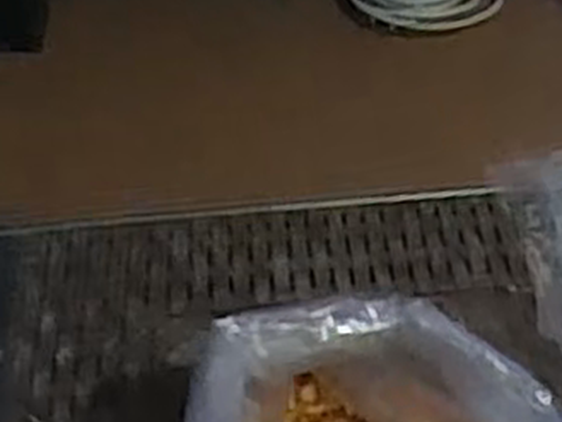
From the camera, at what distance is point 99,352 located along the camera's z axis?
0.506 m

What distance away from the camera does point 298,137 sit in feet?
3.172

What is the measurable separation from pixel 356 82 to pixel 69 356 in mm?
509

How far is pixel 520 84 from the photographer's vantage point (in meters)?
0.924

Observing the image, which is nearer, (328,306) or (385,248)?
(328,306)

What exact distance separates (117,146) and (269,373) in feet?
1.918

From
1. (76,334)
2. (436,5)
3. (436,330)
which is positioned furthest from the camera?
(436,5)

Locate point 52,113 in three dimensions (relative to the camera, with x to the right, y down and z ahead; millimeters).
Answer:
(-172, -73, 925)

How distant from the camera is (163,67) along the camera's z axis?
0.947 meters

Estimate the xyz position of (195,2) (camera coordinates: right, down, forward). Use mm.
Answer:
(-65, -163, 942)

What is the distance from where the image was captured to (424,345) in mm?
404

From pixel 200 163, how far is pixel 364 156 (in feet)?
0.436

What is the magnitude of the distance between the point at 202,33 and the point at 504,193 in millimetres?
436

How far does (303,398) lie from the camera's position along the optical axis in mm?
448

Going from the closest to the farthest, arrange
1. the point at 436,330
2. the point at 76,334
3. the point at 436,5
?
the point at 436,330 < the point at 76,334 < the point at 436,5

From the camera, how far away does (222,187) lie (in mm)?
967

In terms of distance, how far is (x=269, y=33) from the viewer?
957mm

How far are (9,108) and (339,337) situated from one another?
22.48 inches

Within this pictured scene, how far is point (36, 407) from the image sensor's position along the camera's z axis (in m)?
0.483

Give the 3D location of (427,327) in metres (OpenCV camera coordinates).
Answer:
(0.051, 0.040, 0.402)

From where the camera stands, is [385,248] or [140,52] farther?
[140,52]

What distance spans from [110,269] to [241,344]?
0.537 ft

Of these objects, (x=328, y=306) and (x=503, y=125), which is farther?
(x=503, y=125)
